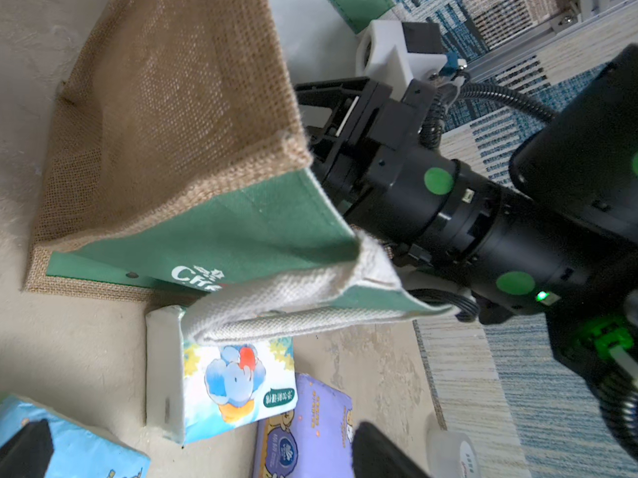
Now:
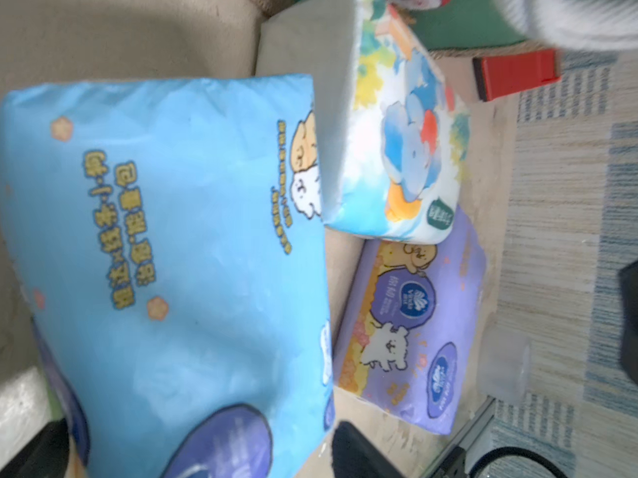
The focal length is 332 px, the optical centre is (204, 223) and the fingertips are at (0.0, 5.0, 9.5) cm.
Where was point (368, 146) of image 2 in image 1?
[197, 394]
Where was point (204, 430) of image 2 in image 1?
out of view
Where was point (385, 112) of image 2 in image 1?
[205, 371]
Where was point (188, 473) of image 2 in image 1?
out of view
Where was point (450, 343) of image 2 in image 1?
out of view
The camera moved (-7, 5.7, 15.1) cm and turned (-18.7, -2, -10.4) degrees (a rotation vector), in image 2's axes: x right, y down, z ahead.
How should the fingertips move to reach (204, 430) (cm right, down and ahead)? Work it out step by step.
Same point in image 1: out of view, so can't triangulate
Depth by eye ≈ 8.4 cm
Right of the camera ≈ 0.0 cm
Down from the camera ≈ 4.9 cm
From the fingertips = (right, down, depth) − fingertips = (0.0, 4.9, 8.4) − (0.0, 5.0, 9.5) = (0.0, -0.1, -1.1) cm
Is that point where the fingertips would close? yes
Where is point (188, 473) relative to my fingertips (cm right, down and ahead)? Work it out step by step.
Same point in image 1: out of view, so can't triangulate
Depth by eye ≈ 8.3 cm
Right of the camera ≈ -0.4 cm
Down from the camera ≈ 5.9 cm
From the fingertips = (right, down, depth) − fingertips = (-0.4, 5.9, 8.3) − (0.0, 5.0, 9.5) = (-0.4, 0.9, -1.2) cm
Is that point where the fingertips would close? yes
